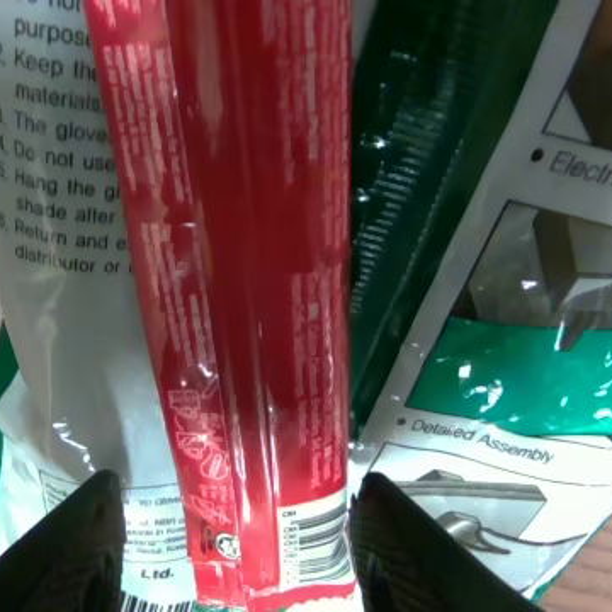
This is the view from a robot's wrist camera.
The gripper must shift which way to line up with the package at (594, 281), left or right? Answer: right
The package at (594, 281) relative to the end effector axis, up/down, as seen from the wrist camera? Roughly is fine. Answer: up by 4 cm
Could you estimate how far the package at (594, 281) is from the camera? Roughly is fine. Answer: 8 cm
